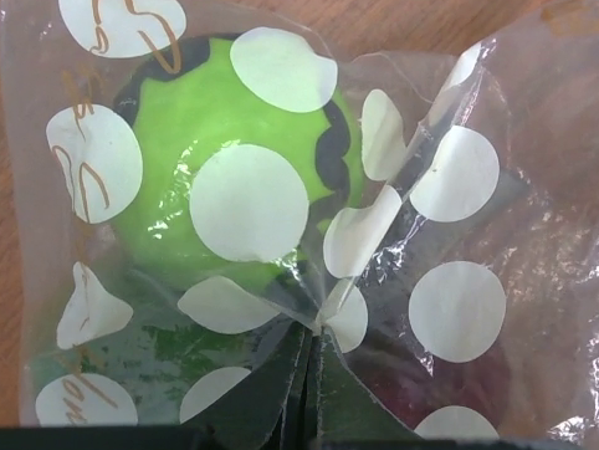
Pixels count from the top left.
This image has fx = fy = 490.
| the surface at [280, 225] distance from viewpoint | 12.4 cm |
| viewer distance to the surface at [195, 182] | 12.1 cm |
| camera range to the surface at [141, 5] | 13.7 cm |
